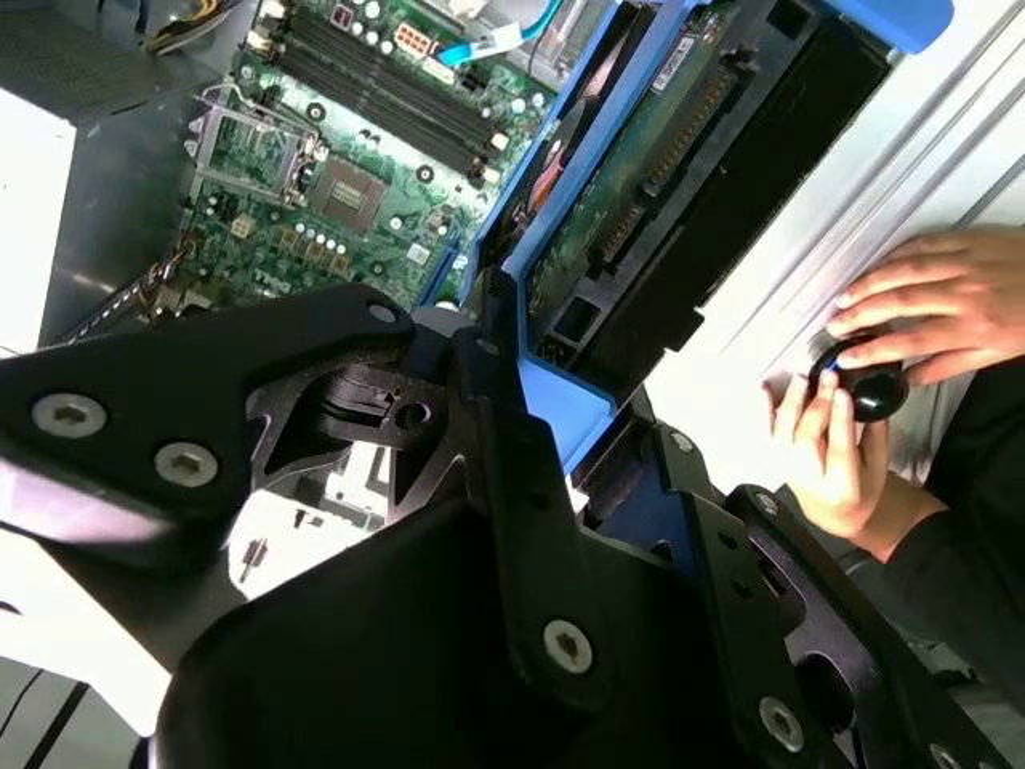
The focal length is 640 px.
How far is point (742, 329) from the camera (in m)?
0.48
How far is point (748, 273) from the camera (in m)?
0.46
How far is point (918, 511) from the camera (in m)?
0.58
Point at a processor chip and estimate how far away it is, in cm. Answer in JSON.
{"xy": [346, 196], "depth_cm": 41.2}
